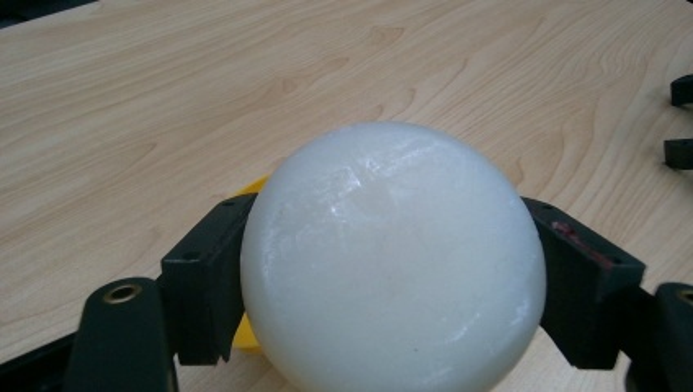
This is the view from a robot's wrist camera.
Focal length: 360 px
Tell me how far into the scene the white ball at <393, 262> sits, measured from the camera. Answer in cm. Leave out the unit. Answer: 6.8
Give me the range from the camera to the point at <33, 180>. Answer in cm. Leave out the unit. Answer: 22.0
what is distance of the point at <239, 275> to the camera
Answer in cm. Leave out the unit. Answer: 7.8
What's the range from the camera to the point at <293, 162> in cm? Leave out the unit. Answer: 8.0
Give me the depth of the point at <641, 361>. Answer in cm. Leave out the unit. Answer: 6.3
